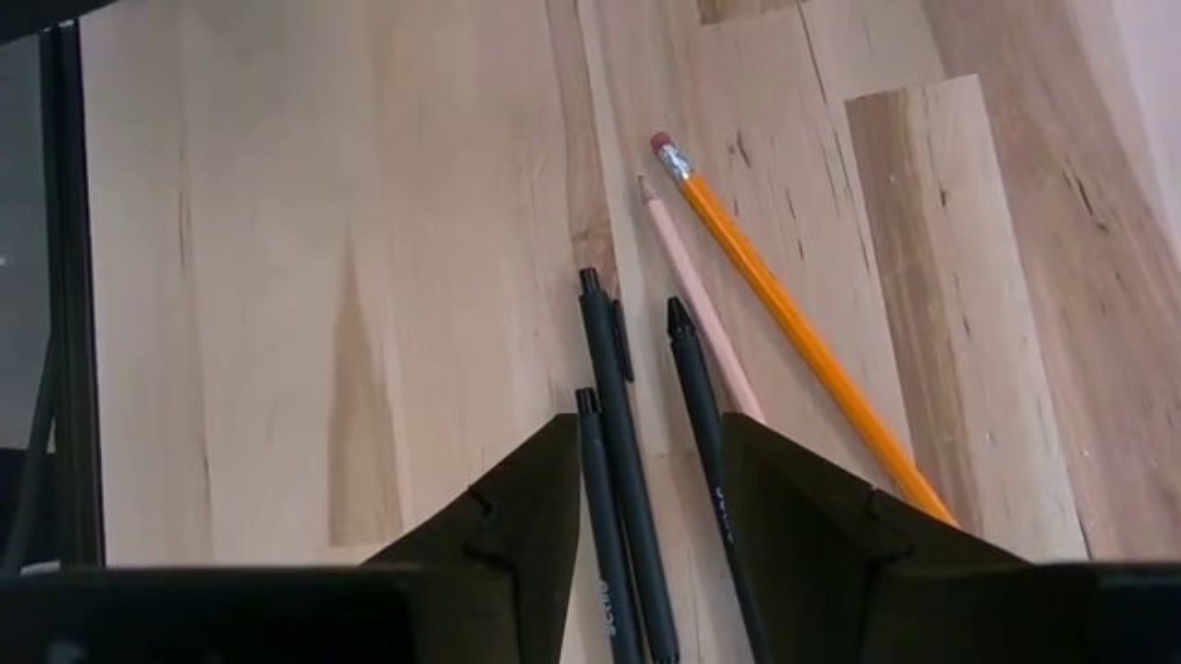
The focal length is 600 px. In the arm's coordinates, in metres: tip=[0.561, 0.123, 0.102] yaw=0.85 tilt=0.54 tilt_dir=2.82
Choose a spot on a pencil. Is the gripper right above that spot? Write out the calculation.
Pencil: at (851, 399)
Spot straight below the gripper: (699, 427)
Offset right in the image ≈ 0.049 m
Offset up in the image ≈ 0.009 m
Image right, in the arm's axes = (cos(yaw), sin(yaw)) = (cos(0.85), sin(0.85)) = (0.660, 0.751)
Image up, in the arm's axes = (-sin(yaw), cos(yaw)) = (-0.751, 0.660)
Move = offset right · image right + offset up · image up = 0.049 · (0.660, 0.751) + 0.009 · (-0.751, 0.660) = (0.026, 0.043) m
Target = tip + move = (0.561, 0.123) + (0.026, 0.043) = (0.587, 0.166) m
Length of the move = √(0.026² + 0.043²) = 0.050 m
Lined up (within 0.02 m)? 0.050 ≥ 0.02, so no
